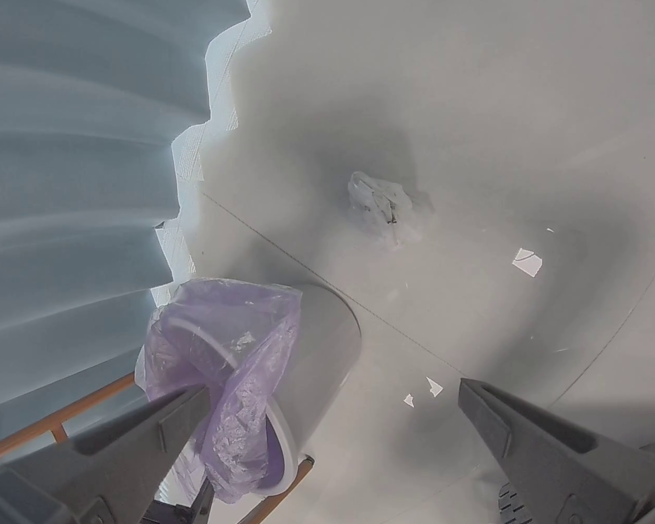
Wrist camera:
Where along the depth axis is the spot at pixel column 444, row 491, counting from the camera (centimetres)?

38.7 centimetres

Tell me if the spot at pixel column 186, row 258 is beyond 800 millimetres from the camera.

No

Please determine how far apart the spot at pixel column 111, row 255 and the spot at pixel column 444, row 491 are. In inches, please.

31.8 inches

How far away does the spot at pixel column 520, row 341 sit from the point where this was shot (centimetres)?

29.9 centimetres

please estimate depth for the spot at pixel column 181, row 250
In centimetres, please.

59.4 centimetres

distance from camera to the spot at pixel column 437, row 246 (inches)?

13.1 inches

